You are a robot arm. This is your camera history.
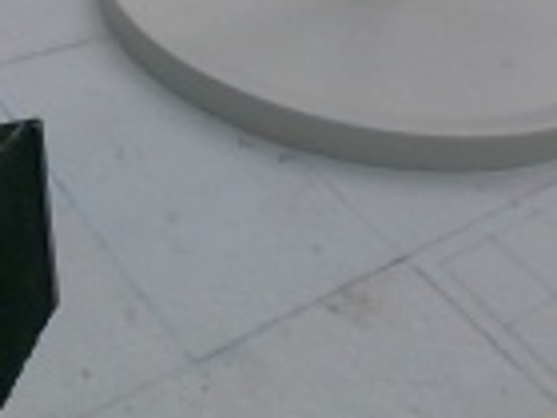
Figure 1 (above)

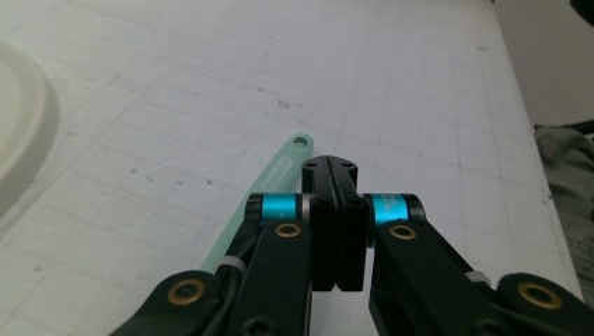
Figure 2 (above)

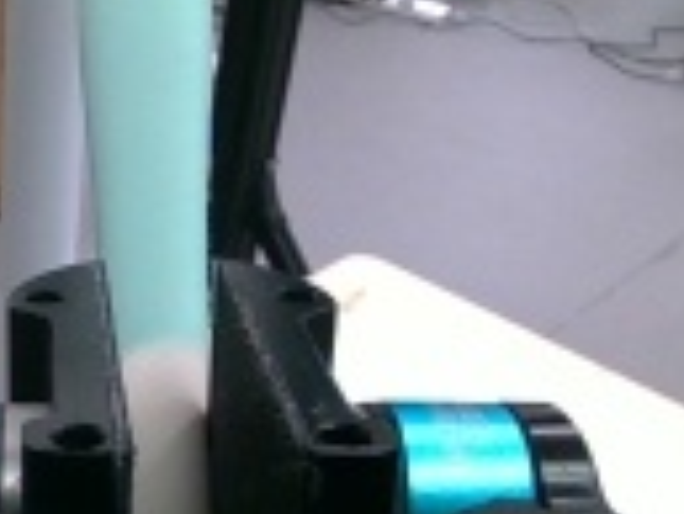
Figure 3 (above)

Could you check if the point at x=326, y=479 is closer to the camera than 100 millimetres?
yes
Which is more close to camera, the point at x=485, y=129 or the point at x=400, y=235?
the point at x=400, y=235
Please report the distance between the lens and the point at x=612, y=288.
2474 millimetres
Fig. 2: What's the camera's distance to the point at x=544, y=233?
155 millimetres
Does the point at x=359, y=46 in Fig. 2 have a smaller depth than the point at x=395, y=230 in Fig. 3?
yes
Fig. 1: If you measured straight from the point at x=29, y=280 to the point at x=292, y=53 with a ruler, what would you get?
183 millimetres
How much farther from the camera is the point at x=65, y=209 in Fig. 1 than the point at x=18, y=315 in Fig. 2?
114 millimetres
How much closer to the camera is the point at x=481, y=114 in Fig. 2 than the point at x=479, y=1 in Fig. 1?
99 millimetres
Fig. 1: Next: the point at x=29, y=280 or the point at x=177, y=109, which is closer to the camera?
the point at x=29, y=280
